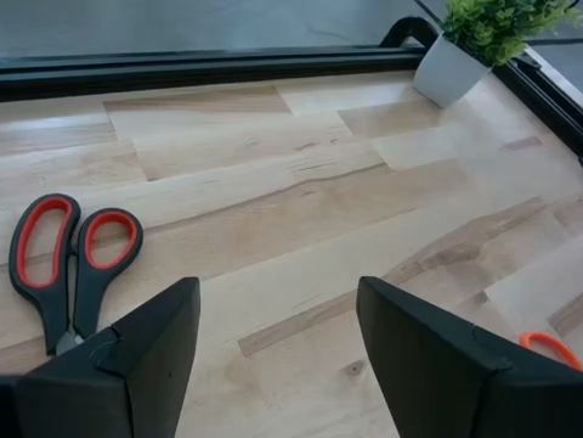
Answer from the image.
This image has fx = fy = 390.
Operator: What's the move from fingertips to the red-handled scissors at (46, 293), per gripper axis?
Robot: left: 0.123 m, down: 0.058 m and forward: 0.097 m
